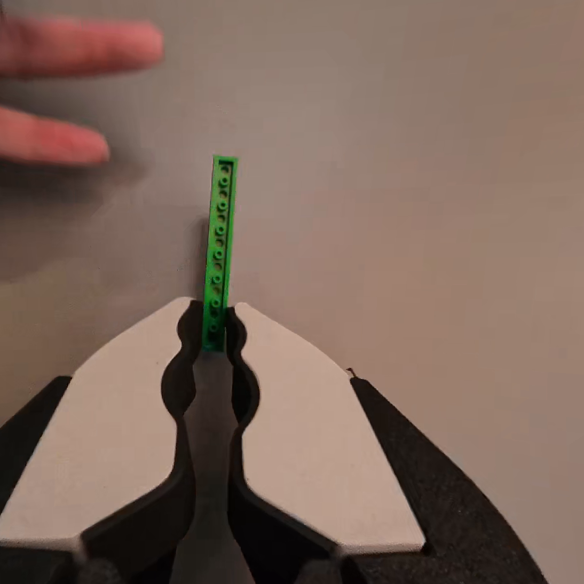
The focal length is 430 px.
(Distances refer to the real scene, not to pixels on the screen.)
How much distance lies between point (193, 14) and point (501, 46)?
0.13 m

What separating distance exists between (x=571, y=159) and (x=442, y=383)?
11.4 cm

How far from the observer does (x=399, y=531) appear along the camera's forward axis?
0.07 metres

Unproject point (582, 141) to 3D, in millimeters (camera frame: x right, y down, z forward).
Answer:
(118, -61, 216)

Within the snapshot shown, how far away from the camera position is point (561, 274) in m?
0.20

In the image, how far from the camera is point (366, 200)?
182 mm

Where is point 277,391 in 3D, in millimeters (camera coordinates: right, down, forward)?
(-4, 22, 90)

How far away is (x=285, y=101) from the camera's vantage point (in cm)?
18.4

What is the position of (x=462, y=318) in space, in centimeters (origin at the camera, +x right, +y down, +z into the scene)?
(6.2, 1.2, 18.0)

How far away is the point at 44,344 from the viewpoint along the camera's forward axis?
13.4 centimetres

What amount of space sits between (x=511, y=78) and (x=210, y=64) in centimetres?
12.9

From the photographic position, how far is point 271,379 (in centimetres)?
9.4

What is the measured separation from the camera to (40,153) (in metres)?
0.12

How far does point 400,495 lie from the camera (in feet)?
0.23

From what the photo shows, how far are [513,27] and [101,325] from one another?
218 mm

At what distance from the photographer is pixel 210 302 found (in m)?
0.14

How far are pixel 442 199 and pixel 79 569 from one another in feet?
0.59
